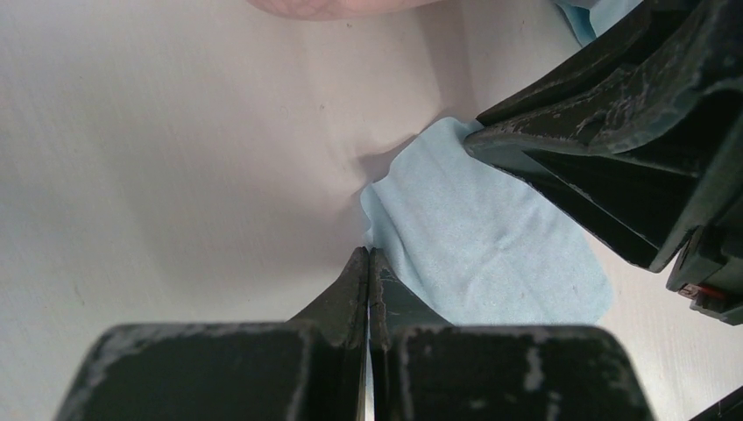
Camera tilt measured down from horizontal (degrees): 72
